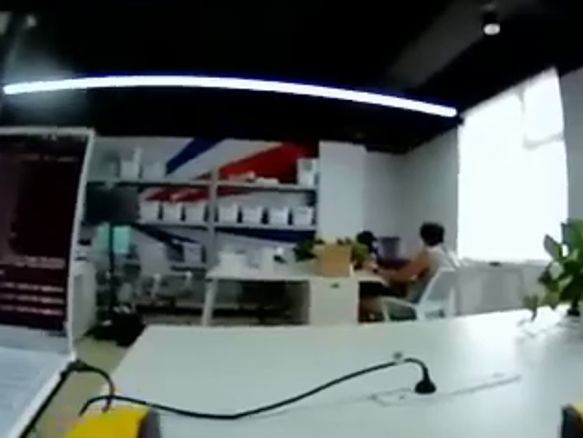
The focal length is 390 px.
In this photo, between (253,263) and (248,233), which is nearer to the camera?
(253,263)

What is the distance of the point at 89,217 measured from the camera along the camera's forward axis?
3.457 metres

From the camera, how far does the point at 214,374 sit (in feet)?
2.170

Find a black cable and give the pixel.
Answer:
[261, 407]

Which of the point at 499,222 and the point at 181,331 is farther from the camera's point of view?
the point at 499,222

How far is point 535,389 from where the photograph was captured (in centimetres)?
51.6

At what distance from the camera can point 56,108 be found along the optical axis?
15.136ft

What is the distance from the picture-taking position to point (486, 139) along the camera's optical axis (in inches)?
143.16

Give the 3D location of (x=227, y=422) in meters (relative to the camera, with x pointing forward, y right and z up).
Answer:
(0.467, -0.097, -0.270)

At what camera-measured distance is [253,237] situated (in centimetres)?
500.1

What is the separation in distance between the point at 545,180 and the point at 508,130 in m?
0.744

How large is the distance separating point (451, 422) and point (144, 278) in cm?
409.1

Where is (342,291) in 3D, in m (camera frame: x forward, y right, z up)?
(2.945, 0.389, -0.558)

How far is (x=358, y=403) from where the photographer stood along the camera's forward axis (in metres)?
0.537

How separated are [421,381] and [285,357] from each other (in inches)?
12.70

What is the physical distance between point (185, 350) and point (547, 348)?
86.0 cm

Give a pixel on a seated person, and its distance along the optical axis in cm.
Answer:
(412, 267), 287.1 cm

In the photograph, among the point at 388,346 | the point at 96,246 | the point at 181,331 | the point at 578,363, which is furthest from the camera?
the point at 96,246

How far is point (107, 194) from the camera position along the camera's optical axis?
3.536 metres
